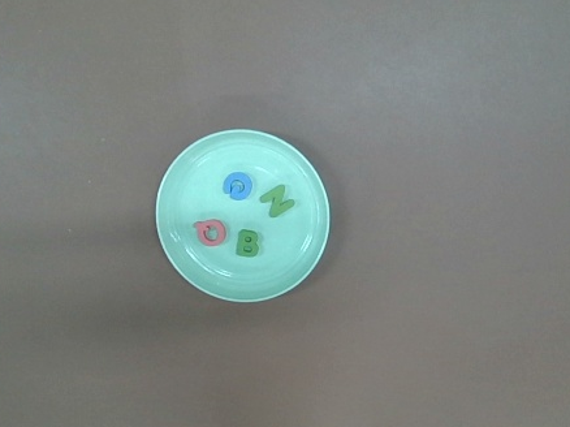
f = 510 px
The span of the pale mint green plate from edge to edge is 19.7 centimeters.
